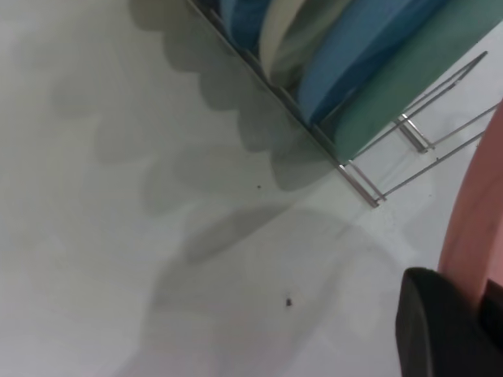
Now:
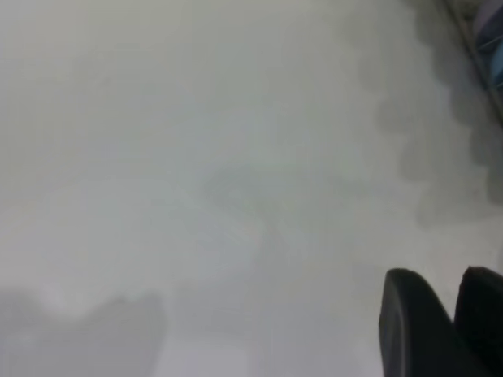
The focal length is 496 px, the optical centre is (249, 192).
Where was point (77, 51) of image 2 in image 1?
out of view
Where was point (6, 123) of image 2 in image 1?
out of view
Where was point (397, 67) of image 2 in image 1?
[106, 76]
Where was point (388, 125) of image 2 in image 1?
[112, 148]
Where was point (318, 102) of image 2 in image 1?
[3, 159]
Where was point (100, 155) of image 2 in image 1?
out of view
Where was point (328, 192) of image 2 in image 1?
[47, 263]
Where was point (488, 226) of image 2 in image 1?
[274, 210]
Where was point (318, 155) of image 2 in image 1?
[20, 223]
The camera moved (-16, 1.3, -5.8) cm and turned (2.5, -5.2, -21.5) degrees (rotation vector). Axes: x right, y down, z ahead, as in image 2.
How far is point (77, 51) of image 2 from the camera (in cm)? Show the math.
In image 1: out of view, so can't triangulate
Depth by eye ~ 30.9 cm
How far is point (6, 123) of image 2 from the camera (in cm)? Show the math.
In image 1: out of view, so can't triangulate
Depth by eye ~ 28.2 cm
